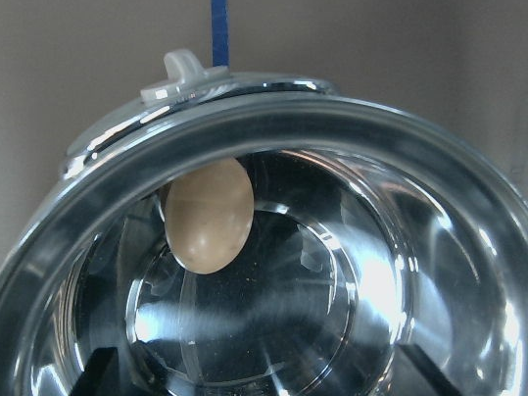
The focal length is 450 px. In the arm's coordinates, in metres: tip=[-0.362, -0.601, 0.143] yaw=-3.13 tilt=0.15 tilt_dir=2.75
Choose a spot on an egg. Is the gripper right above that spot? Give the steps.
Egg: pixel (209, 202)
Going straight down, the gripper lands at: (206, 245)
Gap right in the picture ≈ -0.008 m
Gap up in the picture ≈ 0.043 m
Picture right, in the arm's axes = (cos(yaw), sin(yaw)) = (cos(-3.13), sin(-3.13)) = (-1.000, -0.012)
Picture up, in the arm's axes = (-sin(yaw), cos(yaw)) = (0.012, -1.000)
Move = gap right · picture right + gap up · picture up = -0.008 · (-1.000, -0.012) + 0.043 · (0.012, -1.000) = (0.009, -0.043) m
Goal = tip + move = (-0.362, -0.601) + (0.009, -0.043) = (-0.353, -0.644) m
Length of the move = √(0.009² + (-0.043)²) = 0.044 m
Lined up (within 0.02 m)? 0.044 ≥ 0.02, so no
